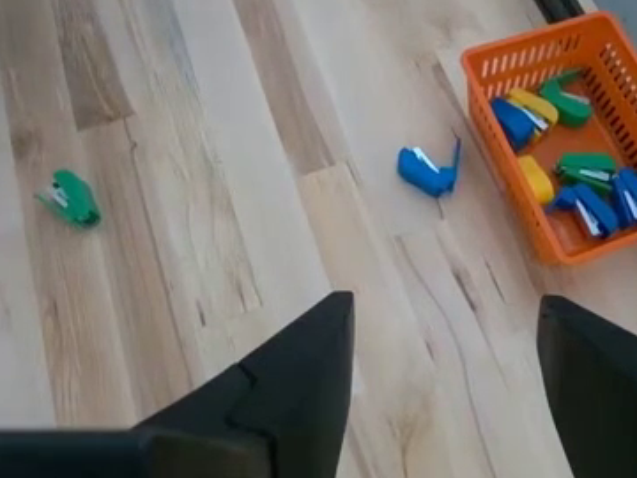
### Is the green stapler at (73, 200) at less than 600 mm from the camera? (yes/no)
Yes.

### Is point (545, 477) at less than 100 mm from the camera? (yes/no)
No.

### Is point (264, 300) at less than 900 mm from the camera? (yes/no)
Yes.

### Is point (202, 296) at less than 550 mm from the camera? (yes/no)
Yes.

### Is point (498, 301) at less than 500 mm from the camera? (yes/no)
Yes.

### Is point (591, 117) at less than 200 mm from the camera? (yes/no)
No.

